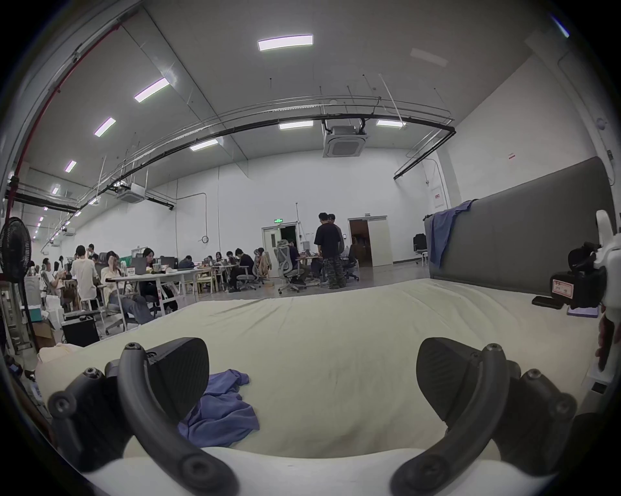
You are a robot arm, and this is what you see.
* **the point at (271,120) range from camera:** 11.3 ft.
* **farther from lens, the point at (172,121) or the point at (392,133):** The point at (392,133).
* **the point at (154,231) observed depth:** 23.9 ft.
* **the point at (324,100) / the point at (302,124) distance:** 4.5 ft.
* **the point at (324,100) camera depth:** 13.9 ft.
